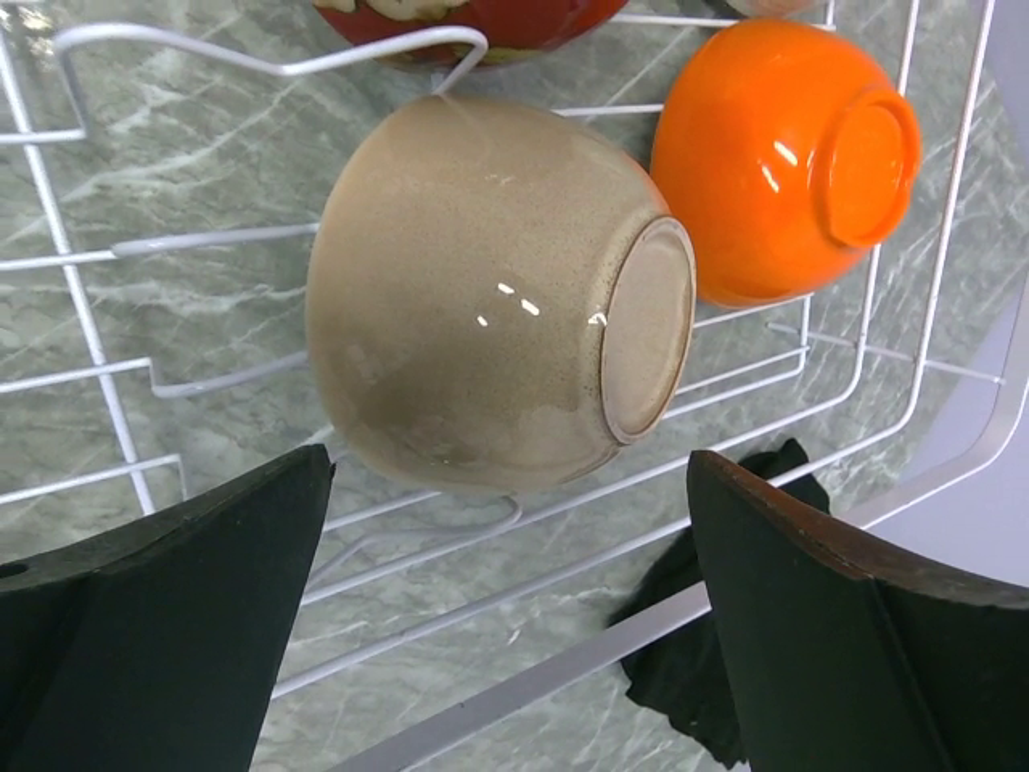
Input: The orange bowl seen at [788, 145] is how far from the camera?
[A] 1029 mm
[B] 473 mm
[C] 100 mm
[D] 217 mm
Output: [D] 217 mm
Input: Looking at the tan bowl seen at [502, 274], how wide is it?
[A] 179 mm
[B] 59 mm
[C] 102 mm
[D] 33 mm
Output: [C] 102 mm
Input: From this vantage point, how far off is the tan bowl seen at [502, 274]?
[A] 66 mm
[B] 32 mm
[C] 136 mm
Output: [C] 136 mm
